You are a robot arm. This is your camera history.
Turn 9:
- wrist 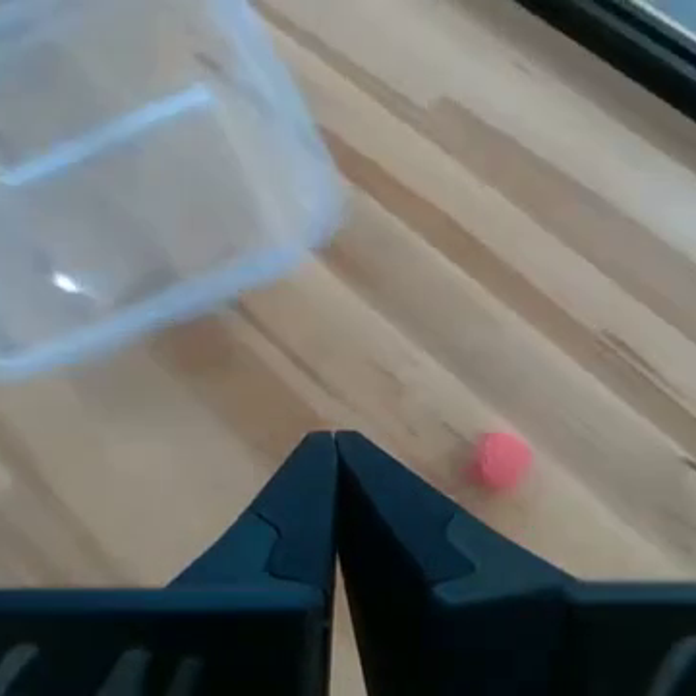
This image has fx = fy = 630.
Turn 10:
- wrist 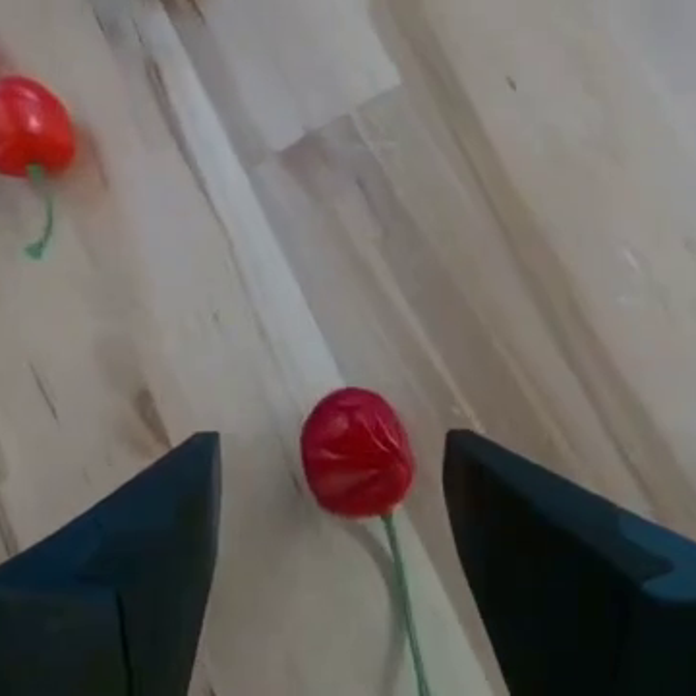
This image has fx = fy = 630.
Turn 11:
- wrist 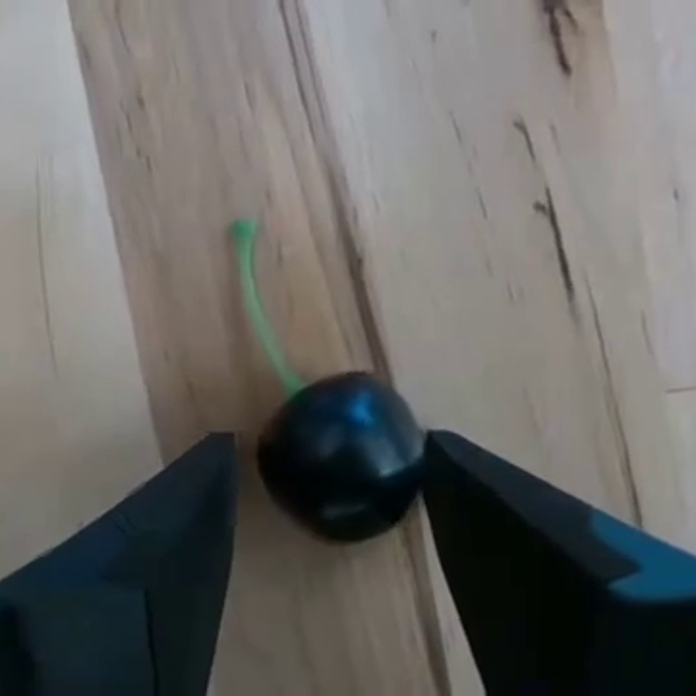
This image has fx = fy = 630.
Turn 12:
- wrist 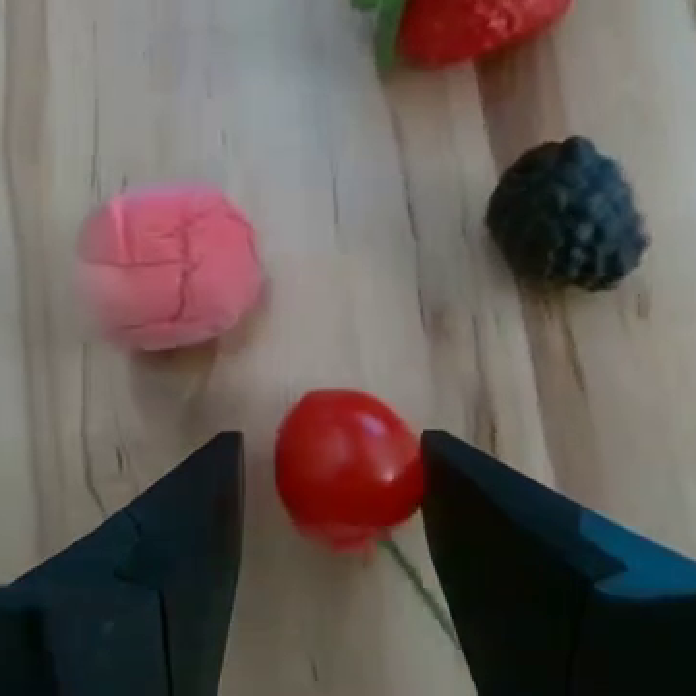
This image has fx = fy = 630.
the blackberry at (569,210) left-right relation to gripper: Right
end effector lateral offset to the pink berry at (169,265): Left: 3 cm
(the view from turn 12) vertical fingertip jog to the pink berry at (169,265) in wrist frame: Up: 3 cm
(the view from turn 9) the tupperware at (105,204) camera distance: 33 cm
